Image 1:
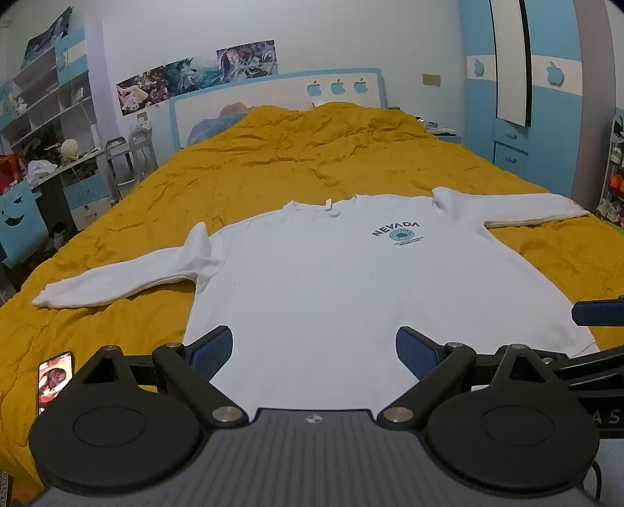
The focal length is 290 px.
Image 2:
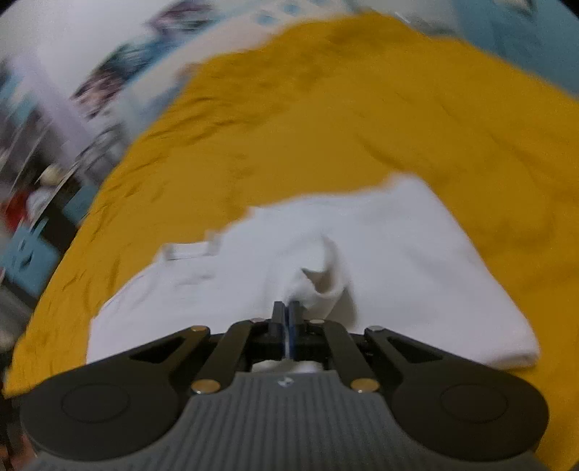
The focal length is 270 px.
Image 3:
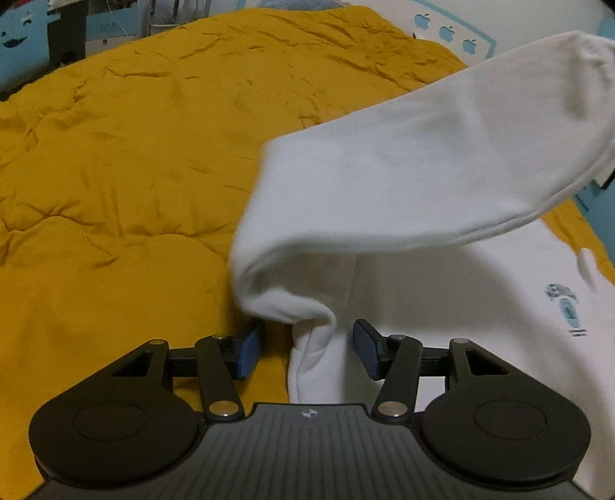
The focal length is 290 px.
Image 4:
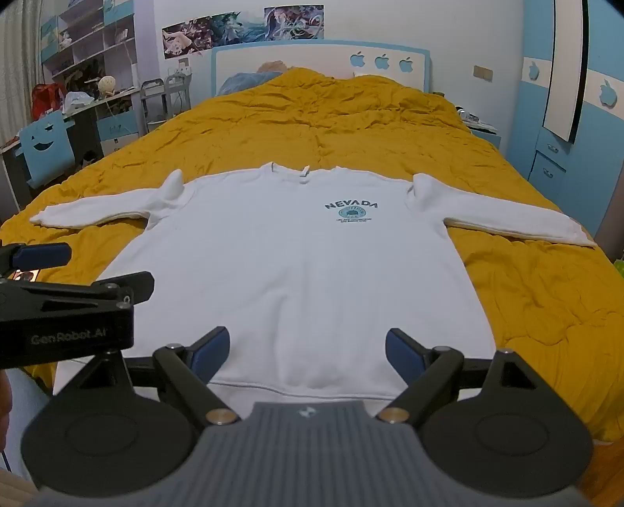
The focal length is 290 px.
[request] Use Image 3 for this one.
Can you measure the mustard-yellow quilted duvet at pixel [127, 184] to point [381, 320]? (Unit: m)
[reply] 0.21 metres.
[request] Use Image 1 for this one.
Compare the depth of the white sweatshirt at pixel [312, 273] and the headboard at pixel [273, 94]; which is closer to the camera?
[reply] The white sweatshirt.
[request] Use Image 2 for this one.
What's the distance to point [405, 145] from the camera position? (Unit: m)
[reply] 0.28 metres.
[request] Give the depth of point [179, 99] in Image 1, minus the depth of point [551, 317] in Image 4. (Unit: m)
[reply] 1.40 metres.
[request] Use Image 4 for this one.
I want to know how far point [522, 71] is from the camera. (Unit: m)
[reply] 1.48 metres.
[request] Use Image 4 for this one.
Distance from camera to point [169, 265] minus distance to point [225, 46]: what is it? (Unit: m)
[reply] -1.28 metres.
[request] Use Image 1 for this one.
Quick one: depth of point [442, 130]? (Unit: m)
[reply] 1.68 metres.
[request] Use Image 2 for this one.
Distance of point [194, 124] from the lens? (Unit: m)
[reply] 0.95 metres.
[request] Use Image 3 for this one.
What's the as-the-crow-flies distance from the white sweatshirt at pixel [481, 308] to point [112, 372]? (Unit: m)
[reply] 0.24 metres.
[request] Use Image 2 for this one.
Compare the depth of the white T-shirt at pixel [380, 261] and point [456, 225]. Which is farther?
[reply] The white T-shirt at pixel [380, 261].
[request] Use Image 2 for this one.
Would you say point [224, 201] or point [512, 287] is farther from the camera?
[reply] Point [224, 201].
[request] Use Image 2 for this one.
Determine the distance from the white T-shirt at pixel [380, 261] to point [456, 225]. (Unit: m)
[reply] 0.07 metres.
